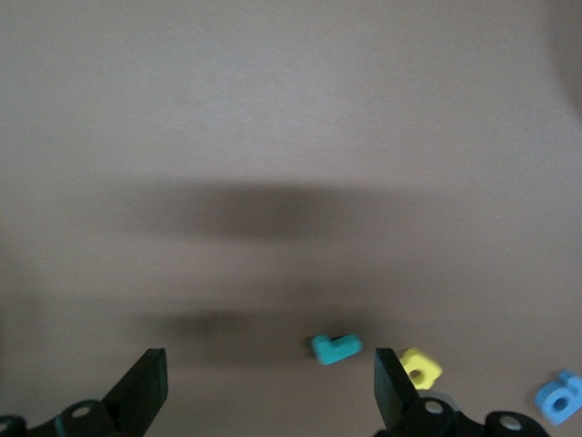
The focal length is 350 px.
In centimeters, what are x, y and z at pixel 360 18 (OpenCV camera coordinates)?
(3.5, -10.7, 18.4)

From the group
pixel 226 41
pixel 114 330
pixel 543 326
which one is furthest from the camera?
pixel 543 326

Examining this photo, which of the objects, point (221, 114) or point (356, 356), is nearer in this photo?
point (221, 114)

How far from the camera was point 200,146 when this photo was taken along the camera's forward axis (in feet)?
0.623

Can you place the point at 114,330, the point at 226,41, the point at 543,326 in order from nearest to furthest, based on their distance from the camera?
1. the point at 226,41
2. the point at 114,330
3. the point at 543,326

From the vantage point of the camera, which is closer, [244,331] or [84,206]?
[84,206]

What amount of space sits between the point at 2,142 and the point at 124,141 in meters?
0.062

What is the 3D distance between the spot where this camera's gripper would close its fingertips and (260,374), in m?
0.063

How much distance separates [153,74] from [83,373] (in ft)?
0.582

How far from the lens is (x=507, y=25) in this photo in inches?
7.50

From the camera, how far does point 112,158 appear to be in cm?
18.8

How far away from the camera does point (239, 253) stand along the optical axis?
0.202 meters

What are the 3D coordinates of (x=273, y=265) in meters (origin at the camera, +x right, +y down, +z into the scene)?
(-0.012, 0.025, 0.205)

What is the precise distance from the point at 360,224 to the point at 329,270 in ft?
0.108

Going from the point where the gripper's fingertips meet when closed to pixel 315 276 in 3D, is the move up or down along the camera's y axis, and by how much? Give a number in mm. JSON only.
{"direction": "up", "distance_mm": 30}

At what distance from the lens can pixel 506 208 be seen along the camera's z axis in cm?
21.0

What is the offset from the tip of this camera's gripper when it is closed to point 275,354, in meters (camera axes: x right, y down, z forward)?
(-0.001, 0.019, 0.052)

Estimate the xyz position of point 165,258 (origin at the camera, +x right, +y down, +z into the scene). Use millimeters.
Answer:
(-73, 20, 200)

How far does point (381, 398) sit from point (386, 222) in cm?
9.9

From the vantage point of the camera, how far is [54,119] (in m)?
0.182

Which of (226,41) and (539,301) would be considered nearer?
(226,41)

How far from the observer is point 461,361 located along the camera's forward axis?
227 millimetres

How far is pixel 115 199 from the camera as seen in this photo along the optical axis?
19.2 centimetres

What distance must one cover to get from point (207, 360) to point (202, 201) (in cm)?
9.7

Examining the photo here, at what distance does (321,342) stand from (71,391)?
15.3 cm

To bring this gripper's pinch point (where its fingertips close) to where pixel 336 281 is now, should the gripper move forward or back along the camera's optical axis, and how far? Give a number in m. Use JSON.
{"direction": "forward", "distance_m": 0.046}

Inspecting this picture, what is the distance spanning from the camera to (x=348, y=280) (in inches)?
8.30
